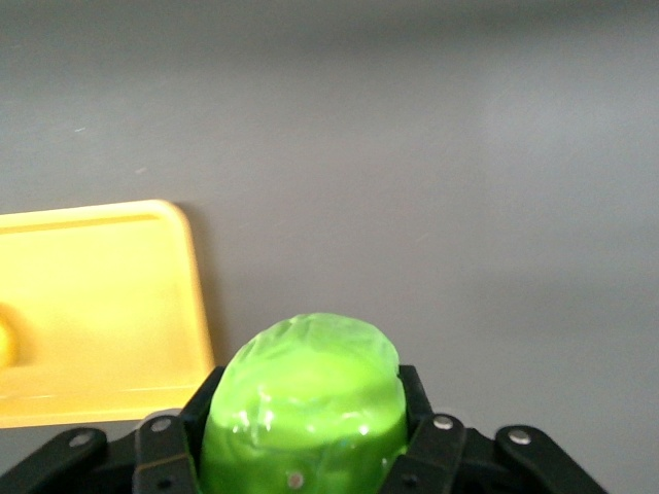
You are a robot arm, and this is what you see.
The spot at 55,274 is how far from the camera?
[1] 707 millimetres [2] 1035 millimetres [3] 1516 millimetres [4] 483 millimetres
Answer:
4
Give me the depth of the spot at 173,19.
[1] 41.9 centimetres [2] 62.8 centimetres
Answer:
1
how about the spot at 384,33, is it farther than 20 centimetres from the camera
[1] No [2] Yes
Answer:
2
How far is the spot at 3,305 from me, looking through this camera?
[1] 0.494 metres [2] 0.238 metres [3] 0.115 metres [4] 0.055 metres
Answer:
1
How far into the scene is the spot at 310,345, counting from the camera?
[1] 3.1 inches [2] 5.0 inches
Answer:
2
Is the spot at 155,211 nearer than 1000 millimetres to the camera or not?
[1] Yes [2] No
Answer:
1
